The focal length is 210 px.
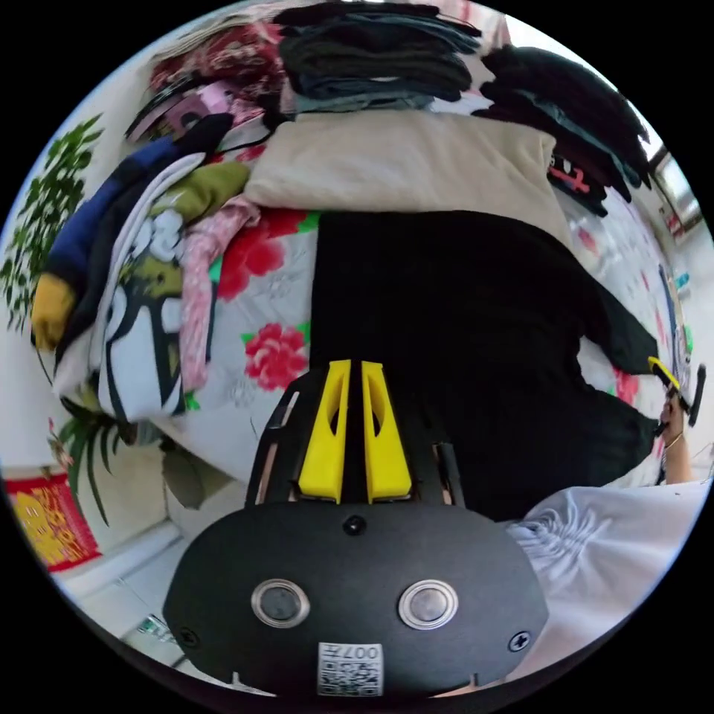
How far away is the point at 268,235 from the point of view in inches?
8.74

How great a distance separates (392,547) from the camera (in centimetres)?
4.1

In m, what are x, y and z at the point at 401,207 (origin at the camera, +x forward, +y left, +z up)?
(0.198, -0.048, 0.178)

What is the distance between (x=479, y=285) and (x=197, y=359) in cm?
30.7

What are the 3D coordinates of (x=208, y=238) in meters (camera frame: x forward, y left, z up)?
(0.170, 0.165, 0.137)

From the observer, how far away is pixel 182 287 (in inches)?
6.13

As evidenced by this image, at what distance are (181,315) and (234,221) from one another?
13.1cm

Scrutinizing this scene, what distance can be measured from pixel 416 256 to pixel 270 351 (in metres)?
0.18

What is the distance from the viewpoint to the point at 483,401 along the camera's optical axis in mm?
186

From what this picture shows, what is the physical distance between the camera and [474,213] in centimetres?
18.6

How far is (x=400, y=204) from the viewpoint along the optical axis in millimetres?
195

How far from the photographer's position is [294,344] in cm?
20.8

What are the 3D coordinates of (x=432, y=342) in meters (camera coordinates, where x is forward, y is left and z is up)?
(0.193, -0.070, 0.020)

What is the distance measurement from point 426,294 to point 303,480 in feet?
0.63

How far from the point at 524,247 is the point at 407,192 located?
0.497 feet

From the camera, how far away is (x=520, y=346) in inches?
7.20

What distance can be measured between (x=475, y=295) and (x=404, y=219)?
11.6 centimetres

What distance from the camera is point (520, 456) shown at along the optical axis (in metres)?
0.18
